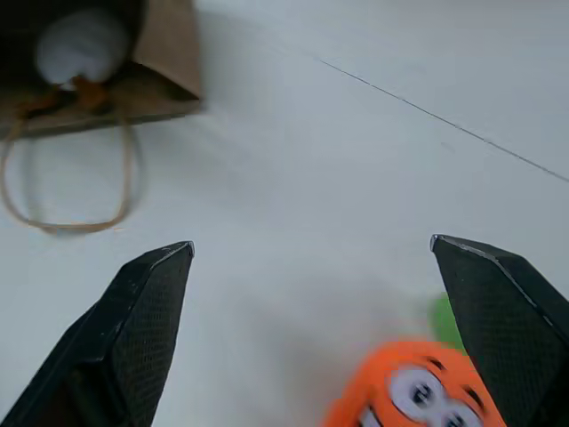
[INFO] point (160, 257) or point (118, 235) in front: point (160, 257)
[INFO] shallower of point (515, 347) and point (404, 95): point (515, 347)
[INFO] point (118, 235) to point (160, 257) dist (centimeters): 15
[INFO] point (467, 331) distance to camera (centimeters): 8
[INFO] point (510, 314) z distance from camera (centimeters): 7
[INFO] point (404, 95)–point (124, 325) distance (centimeters): 27
